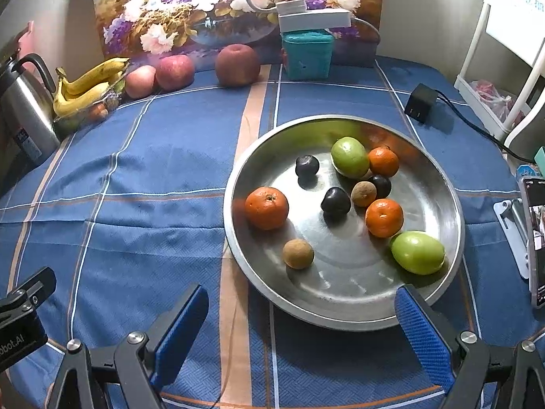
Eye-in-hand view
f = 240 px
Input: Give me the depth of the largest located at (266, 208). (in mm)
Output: 210 mm.
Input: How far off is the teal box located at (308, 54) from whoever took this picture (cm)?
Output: 33 cm.
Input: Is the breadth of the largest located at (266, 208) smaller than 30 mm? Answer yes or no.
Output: No.
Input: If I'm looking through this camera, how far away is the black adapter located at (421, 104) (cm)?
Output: 31 cm.
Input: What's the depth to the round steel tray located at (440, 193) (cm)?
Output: 24 cm.
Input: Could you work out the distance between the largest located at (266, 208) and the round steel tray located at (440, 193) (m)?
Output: 0.19 m.
